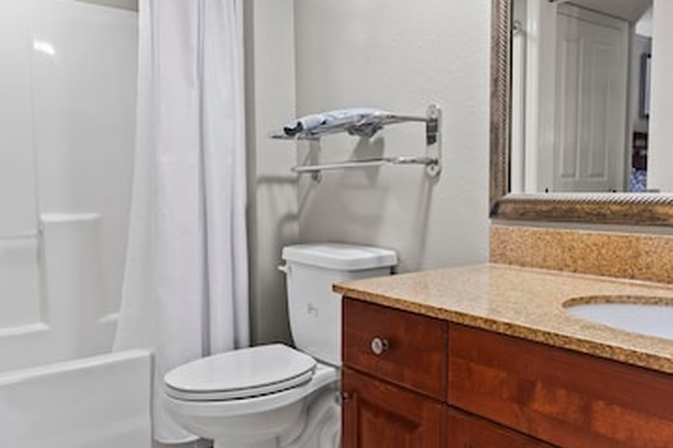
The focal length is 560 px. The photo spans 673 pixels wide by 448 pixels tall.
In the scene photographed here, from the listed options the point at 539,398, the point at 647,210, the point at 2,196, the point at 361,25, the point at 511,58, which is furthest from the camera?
the point at 2,196

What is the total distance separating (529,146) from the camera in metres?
1.50

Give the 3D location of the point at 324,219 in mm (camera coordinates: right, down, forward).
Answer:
(-49, -17, 2214)

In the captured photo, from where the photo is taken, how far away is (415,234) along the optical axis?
5.99 feet

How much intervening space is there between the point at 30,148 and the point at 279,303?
130cm

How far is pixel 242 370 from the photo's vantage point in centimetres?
177

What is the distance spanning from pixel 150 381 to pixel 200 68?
120 cm

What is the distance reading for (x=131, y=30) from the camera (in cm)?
270

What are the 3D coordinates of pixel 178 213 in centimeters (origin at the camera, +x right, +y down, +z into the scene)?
(-59, -4, 208)

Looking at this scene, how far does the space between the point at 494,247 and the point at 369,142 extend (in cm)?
64

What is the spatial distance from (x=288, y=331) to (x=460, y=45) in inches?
52.8

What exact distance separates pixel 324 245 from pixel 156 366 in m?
0.78

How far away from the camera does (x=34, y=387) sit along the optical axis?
1864 millimetres

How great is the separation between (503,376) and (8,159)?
232 cm

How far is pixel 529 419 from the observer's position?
91 cm

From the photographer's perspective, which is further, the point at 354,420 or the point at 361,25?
the point at 361,25

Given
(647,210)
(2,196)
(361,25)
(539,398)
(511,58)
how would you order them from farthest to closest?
(2,196), (361,25), (511,58), (647,210), (539,398)

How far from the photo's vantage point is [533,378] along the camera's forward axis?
0.90 m

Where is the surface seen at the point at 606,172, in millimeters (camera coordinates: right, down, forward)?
(638, -120, 1347)

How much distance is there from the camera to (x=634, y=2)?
50.6 inches

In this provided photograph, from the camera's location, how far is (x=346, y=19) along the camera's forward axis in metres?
2.06

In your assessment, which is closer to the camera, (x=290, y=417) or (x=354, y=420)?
(x=354, y=420)
